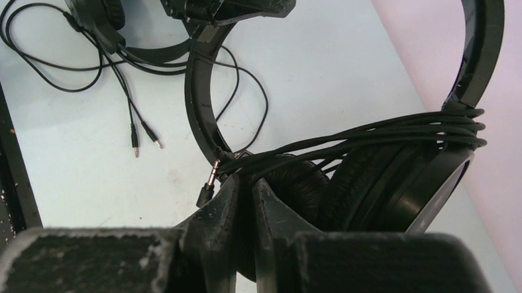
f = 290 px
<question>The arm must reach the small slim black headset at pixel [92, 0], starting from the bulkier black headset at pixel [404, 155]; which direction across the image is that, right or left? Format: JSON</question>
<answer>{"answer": "left"}</answer>
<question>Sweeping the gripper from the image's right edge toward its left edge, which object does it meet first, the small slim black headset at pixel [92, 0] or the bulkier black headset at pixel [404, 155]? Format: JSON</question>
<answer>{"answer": "the bulkier black headset"}</answer>
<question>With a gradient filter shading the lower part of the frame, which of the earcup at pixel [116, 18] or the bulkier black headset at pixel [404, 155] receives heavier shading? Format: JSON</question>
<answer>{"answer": "the bulkier black headset"}</answer>
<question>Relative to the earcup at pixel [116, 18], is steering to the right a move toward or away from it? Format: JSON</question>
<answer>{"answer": "away from"}</answer>
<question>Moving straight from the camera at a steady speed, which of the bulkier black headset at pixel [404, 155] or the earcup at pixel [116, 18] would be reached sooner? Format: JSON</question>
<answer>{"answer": "the bulkier black headset"}</answer>
